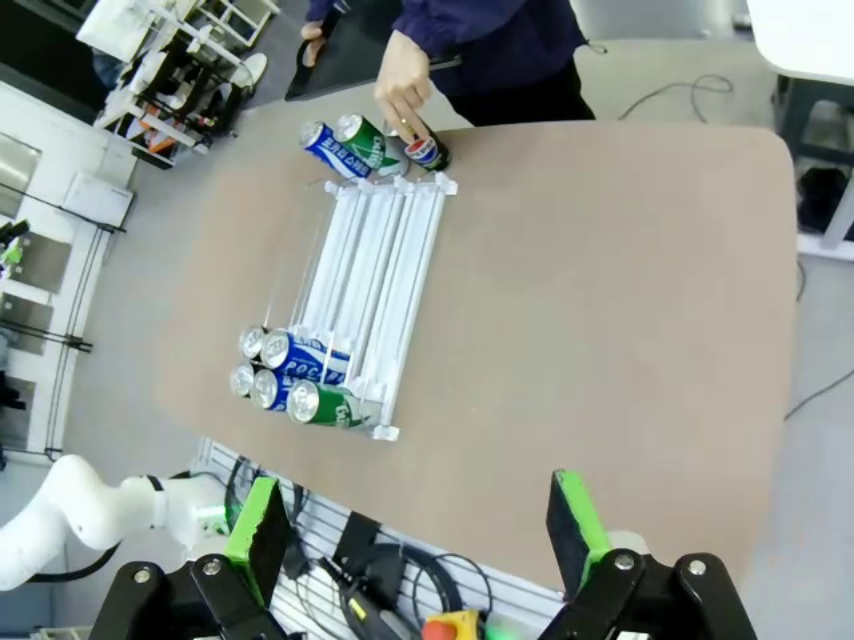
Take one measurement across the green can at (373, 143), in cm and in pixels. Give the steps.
True size ≈ 4.8 cm
Endpoints: (361, 159), (382, 134)
Apparent size = √((382 − 361)² + (159 − 134)²) = 33 px
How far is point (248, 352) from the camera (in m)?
0.653
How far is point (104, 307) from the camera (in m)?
3.242
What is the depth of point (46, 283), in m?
3.072
